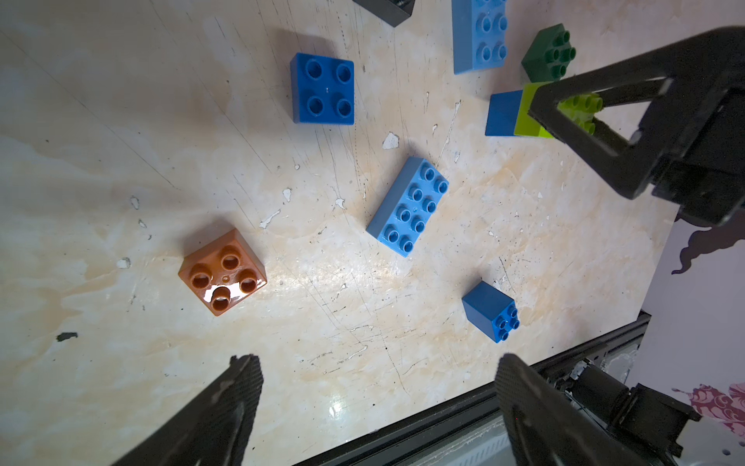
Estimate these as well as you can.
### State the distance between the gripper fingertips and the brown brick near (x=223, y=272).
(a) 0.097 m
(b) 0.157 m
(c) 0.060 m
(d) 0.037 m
a

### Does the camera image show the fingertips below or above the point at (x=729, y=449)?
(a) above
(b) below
a

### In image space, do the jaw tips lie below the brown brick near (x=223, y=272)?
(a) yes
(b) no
a

